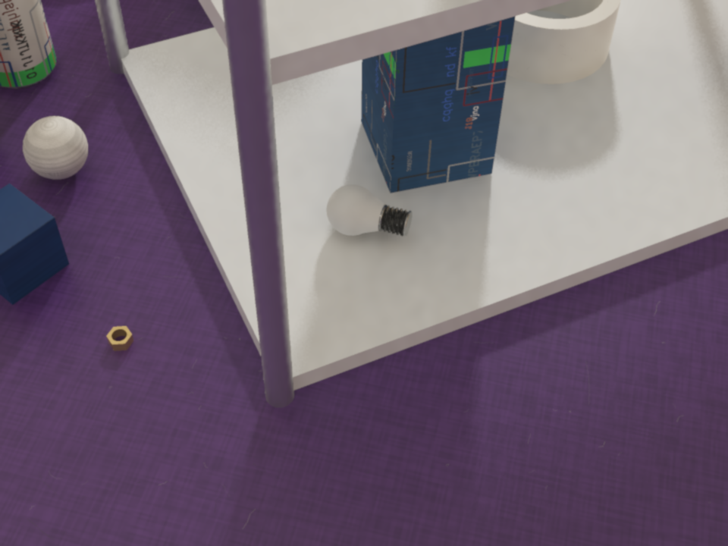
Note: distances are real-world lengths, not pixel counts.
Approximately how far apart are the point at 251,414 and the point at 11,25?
0.333 m

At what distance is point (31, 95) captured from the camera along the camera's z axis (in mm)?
754

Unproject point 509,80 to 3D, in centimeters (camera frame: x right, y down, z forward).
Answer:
(10.5, -13.8, 75.1)

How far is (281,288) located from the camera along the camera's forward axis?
510 millimetres

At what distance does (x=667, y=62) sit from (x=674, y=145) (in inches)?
3.50

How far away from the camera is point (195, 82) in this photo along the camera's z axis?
74.6 cm

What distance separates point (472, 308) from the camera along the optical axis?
61.8 centimetres

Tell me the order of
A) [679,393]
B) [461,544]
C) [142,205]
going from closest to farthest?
[461,544]
[679,393]
[142,205]

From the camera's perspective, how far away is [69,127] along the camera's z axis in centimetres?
67.9

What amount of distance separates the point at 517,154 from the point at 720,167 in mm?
135

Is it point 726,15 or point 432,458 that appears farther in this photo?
point 726,15

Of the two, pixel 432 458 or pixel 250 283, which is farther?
pixel 250 283

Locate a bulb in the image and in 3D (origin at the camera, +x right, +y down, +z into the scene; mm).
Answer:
(365, 213), at (1, -36, 632)

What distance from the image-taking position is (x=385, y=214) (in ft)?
2.082

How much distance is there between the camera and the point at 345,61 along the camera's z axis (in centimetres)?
43.1

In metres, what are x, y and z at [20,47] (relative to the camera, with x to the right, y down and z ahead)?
(-0.240, -0.158, 0.730)

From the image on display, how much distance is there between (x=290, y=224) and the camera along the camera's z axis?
0.659 m

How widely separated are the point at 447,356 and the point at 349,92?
22.7 centimetres
